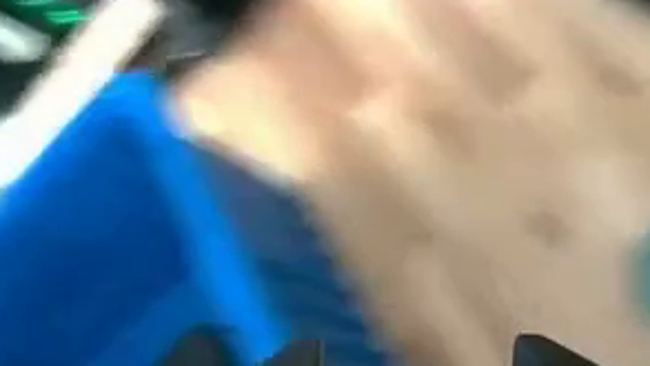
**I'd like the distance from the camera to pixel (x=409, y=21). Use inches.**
25.2 in

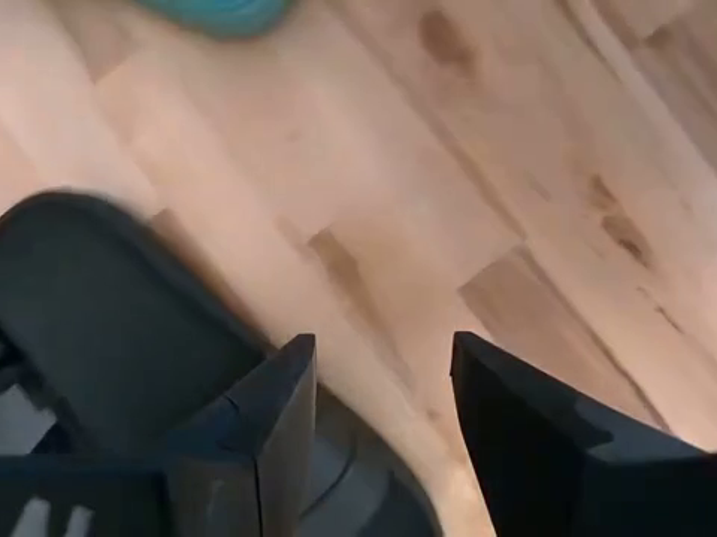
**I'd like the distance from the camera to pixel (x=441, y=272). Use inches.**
9.5 in

